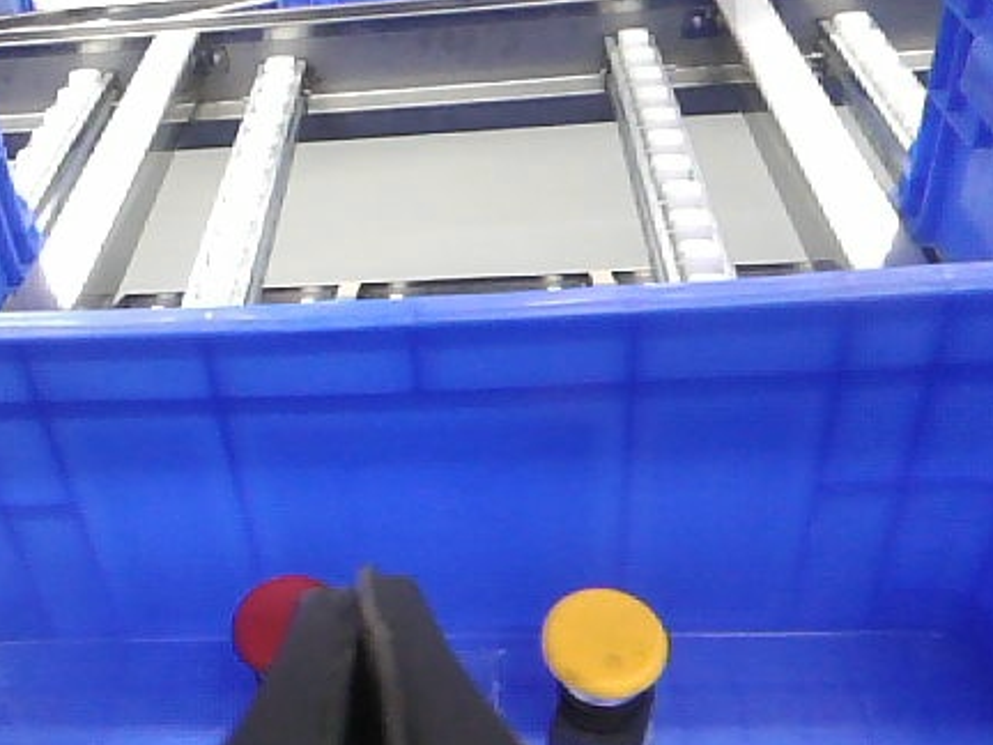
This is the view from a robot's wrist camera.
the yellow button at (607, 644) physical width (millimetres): 38
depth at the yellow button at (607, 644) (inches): 14.1
